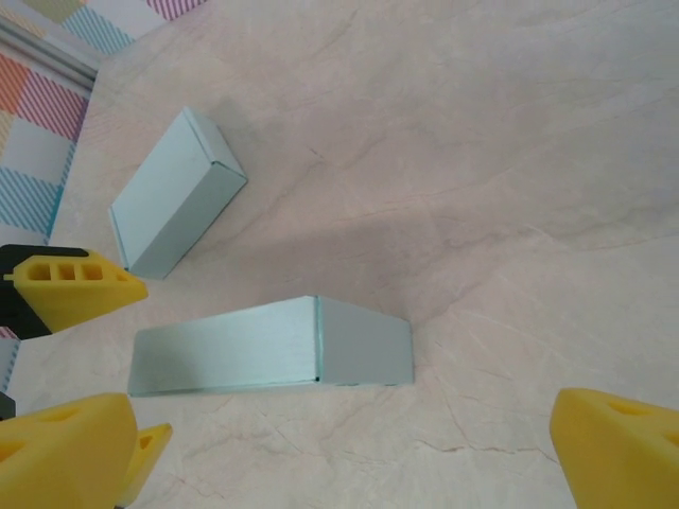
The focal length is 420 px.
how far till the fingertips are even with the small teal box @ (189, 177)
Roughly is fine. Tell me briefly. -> 318 millimetres or so.
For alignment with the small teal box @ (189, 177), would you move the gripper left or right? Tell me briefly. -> The answer is left.
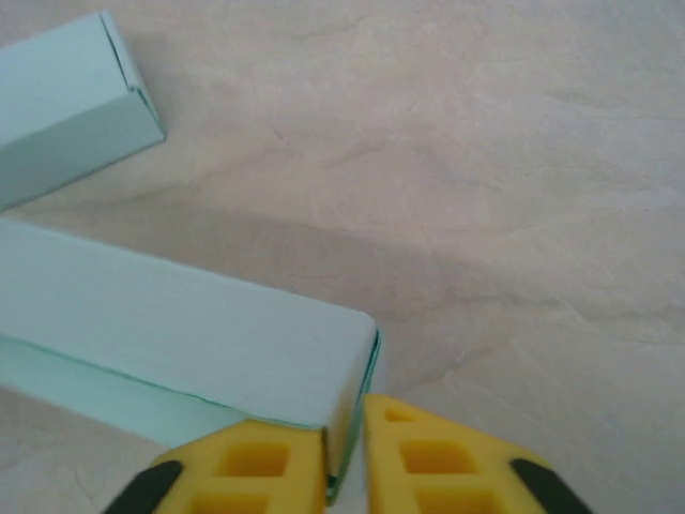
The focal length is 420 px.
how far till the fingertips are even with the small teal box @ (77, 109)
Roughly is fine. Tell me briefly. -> 197 millimetres or so.
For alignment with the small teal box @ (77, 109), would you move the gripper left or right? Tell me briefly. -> The answer is left.
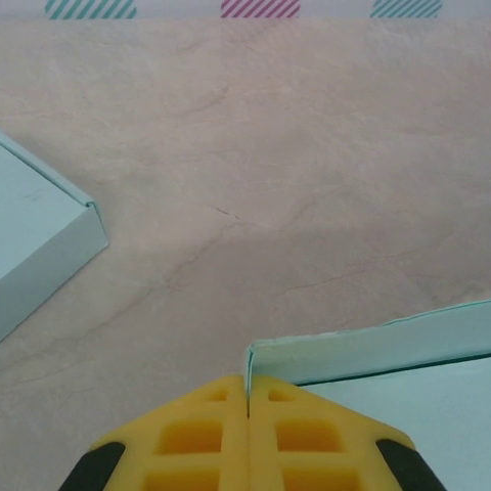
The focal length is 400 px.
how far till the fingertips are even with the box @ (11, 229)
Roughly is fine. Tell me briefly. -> 129 millimetres or so.
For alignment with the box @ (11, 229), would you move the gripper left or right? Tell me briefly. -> The answer is left.
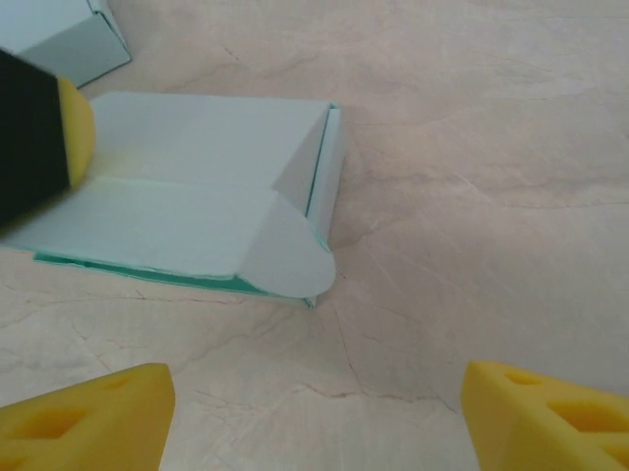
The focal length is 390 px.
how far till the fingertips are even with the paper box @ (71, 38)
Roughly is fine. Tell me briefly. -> 237 millimetres or so.
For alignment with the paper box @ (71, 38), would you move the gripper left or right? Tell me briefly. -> The answer is left.
